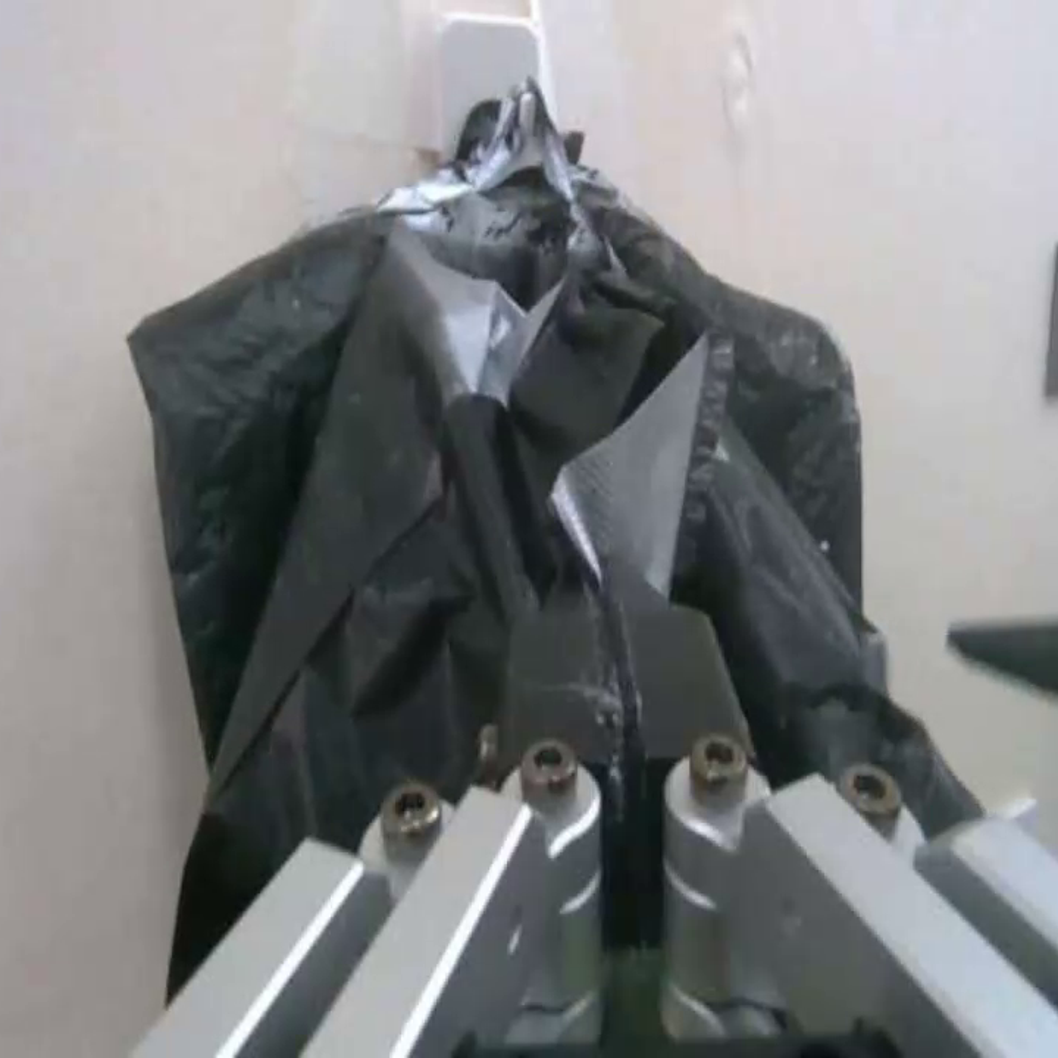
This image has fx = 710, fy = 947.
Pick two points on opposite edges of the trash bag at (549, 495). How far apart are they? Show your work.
Actual span ≈ 26.9 cm
Opposite edges: (172, 576), (859, 429)
Span in pixels = √((859 - 172)² + (576 - 429)²) = 703 px
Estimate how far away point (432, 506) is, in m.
0.20
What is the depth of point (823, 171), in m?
0.41
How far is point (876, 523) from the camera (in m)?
0.48
